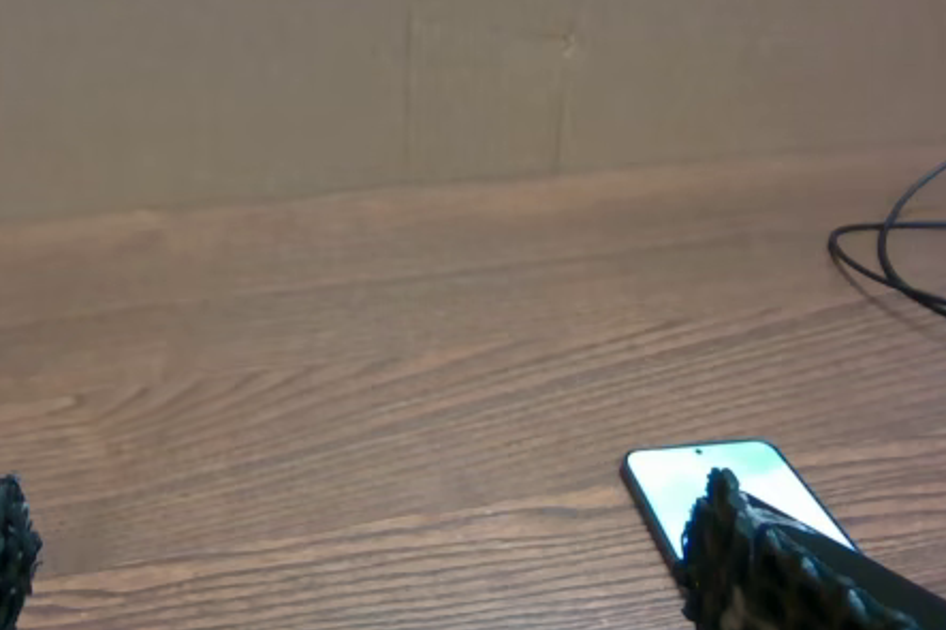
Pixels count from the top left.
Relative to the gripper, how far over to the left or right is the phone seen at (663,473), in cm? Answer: For the phone seen at (663,473): 13.4 cm right.
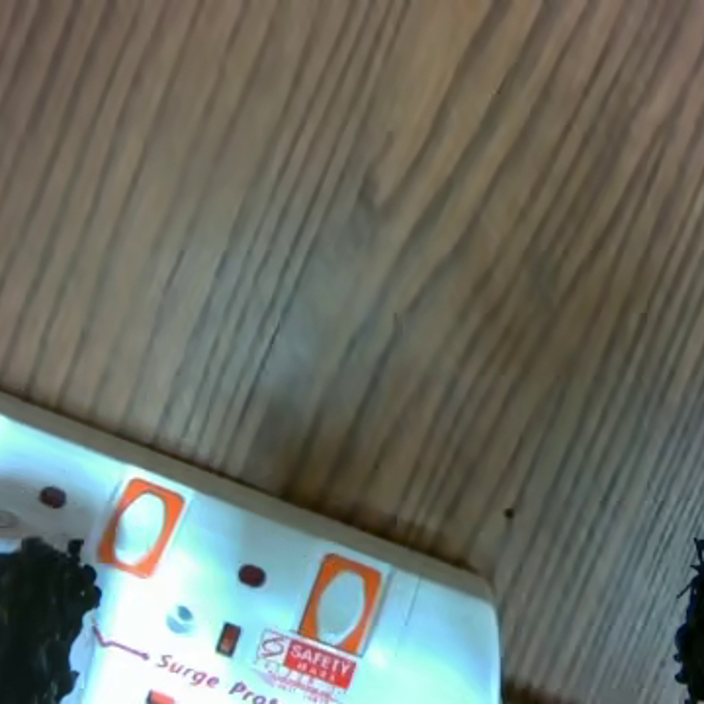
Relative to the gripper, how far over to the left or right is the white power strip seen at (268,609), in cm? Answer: For the white power strip seen at (268,609): 3.1 cm left.
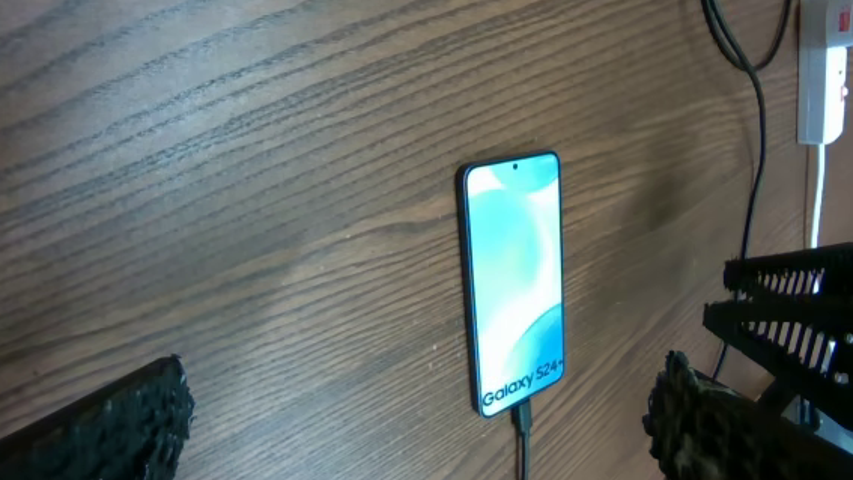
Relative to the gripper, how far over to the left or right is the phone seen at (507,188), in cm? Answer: For the phone seen at (507,188): 4.5 cm right.
